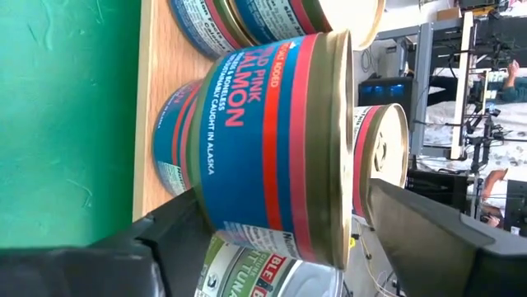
Query: Is the target, the green-labelled tin at (x=263, y=276), left or right of where the fingers are?
Result: Left for the green-labelled tin at (x=263, y=276).
Query: How far is the blue salmon tin at (x=272, y=148) from the end effector fingertips? Report lengths in mm.
Result: I estimate 40 mm.
Query: How far back from the lens is the green-labelled tin at (x=263, y=276)? Report lengths in mm.
Result: It's 129 mm away.
Query: in gripper frame, up/down to the green-labelled tin at (x=263, y=276)? Report lengths in mm.
Result: A correction of 48 mm down.
